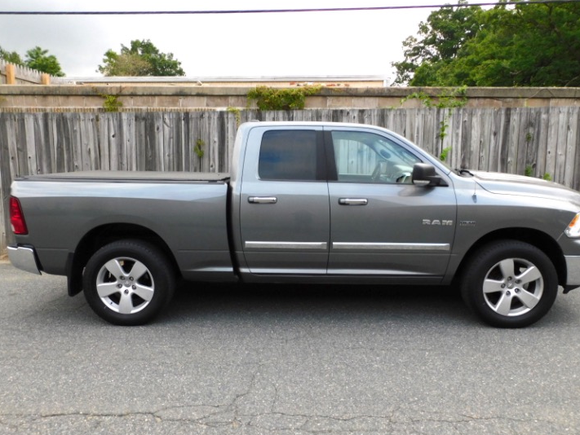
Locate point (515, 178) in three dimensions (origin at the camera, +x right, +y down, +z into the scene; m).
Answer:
(2.29, -0.39, 5.04)

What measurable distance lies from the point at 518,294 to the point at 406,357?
53.1 inches

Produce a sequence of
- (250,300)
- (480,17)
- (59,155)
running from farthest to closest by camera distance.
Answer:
(480,17), (59,155), (250,300)

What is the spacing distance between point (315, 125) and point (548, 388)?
2980mm

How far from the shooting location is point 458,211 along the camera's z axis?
179 inches

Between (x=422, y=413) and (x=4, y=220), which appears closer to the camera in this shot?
(x=422, y=413)

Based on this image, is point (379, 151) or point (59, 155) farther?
point (59, 155)

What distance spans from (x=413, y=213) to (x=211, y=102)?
488cm

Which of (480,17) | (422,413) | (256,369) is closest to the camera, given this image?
(422,413)

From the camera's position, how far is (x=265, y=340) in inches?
172

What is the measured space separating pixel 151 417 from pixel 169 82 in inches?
510

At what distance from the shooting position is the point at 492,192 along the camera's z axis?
180 inches

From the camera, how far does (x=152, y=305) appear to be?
4679mm

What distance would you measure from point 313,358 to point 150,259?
178 centimetres

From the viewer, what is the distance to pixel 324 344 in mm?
4283

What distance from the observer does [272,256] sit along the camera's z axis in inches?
185

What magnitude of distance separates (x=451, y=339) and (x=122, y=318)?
301cm

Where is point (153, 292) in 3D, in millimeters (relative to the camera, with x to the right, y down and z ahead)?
(-1271, 697, 4673)

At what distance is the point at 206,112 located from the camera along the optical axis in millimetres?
7682

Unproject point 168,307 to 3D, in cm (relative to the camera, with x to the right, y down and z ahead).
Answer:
(-128, 95, 526)

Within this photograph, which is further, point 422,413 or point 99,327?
point 99,327

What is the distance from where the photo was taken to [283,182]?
4.72 meters

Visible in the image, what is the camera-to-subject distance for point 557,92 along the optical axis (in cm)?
800
